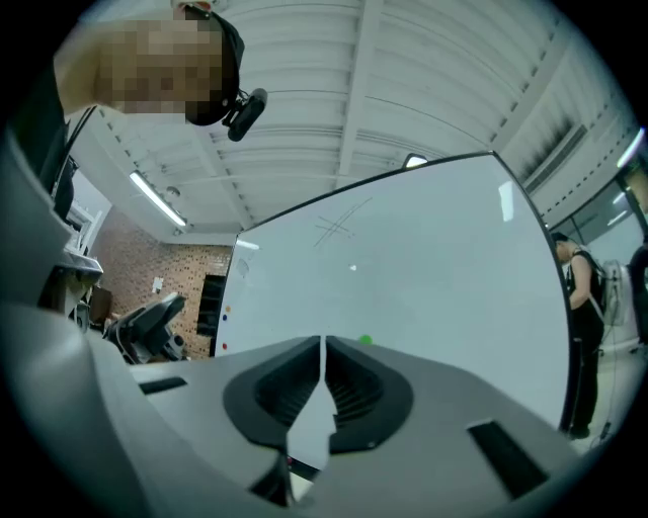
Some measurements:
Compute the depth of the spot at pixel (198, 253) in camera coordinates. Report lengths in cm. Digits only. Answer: 255.2
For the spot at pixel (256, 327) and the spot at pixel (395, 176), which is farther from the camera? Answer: spot at pixel (256, 327)
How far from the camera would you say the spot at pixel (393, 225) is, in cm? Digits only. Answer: 37.9
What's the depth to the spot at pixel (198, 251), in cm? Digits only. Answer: 256.4
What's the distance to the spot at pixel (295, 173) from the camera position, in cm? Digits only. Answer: 159.5
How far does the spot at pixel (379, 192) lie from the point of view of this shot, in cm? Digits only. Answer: 44.0
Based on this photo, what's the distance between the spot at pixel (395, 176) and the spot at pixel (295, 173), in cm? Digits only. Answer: 146.7
